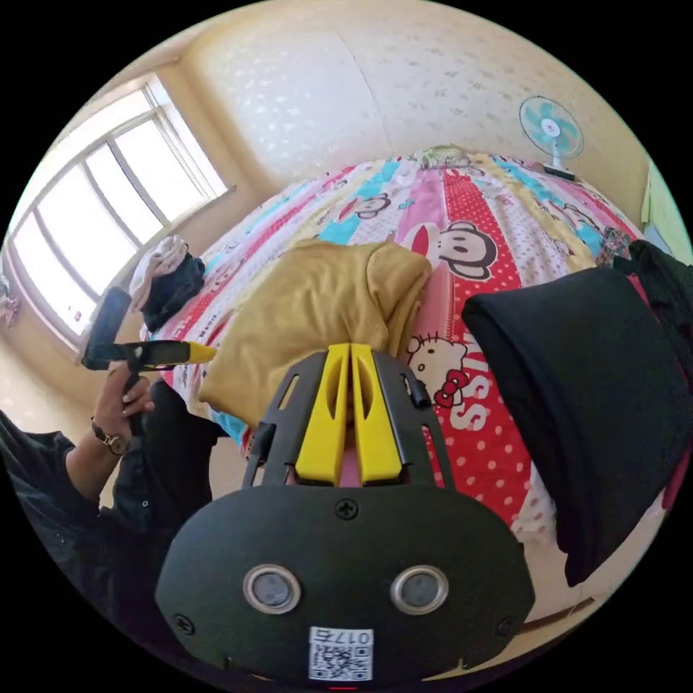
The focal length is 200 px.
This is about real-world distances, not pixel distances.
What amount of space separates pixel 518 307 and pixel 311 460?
0.194m

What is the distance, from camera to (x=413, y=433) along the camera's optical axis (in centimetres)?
6.8

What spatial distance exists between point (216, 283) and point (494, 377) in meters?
0.682

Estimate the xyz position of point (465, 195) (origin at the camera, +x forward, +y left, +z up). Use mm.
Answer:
(353, -300, 384)

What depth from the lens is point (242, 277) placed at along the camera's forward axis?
0.454m

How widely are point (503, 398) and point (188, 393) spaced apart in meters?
0.437

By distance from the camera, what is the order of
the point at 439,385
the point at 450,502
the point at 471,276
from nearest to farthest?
the point at 450,502 → the point at 439,385 → the point at 471,276

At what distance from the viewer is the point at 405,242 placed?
0.311 m

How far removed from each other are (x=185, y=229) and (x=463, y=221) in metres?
1.650

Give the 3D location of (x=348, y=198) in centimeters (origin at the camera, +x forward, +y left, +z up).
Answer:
(54.9, -1.3, 50.1)

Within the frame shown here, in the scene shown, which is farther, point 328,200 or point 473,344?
point 328,200

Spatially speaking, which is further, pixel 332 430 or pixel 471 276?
pixel 471 276

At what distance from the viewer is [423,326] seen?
196mm

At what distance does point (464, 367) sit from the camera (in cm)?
15.9

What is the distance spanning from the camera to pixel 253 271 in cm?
44.7

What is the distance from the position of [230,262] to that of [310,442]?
72.3 cm

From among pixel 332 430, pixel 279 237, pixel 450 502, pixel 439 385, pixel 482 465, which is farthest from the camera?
pixel 279 237

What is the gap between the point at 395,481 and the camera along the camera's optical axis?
0.057 m

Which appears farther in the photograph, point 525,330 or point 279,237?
point 279,237

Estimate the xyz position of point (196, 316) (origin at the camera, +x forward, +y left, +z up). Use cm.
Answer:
(42.2, 37.0, 8.9)

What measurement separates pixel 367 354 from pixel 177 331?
0.539 meters

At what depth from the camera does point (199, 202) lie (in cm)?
110.6

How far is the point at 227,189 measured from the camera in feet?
3.676
